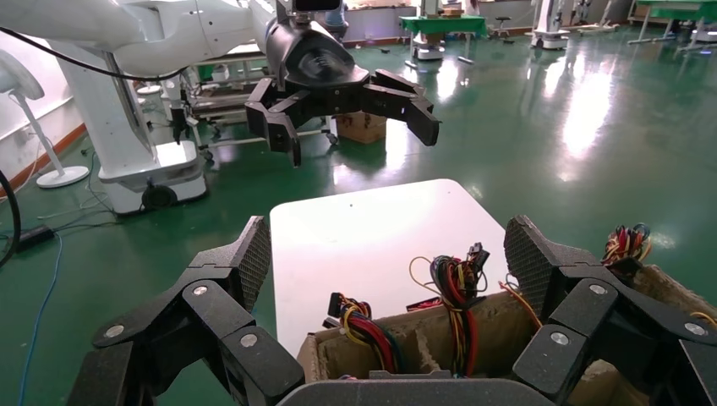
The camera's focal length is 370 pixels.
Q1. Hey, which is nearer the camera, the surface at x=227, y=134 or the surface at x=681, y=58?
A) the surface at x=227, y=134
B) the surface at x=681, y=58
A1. A) the surface at x=227, y=134

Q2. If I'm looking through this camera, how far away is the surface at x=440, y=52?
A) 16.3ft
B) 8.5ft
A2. A) 16.3ft

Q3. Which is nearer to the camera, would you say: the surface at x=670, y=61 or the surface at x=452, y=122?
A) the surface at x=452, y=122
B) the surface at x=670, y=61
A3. A) the surface at x=452, y=122

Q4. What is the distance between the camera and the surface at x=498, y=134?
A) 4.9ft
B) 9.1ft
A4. B) 9.1ft

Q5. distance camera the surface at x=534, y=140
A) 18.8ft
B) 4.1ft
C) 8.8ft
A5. C) 8.8ft

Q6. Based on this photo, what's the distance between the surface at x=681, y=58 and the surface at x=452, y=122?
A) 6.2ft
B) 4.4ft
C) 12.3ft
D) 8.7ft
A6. C) 12.3ft

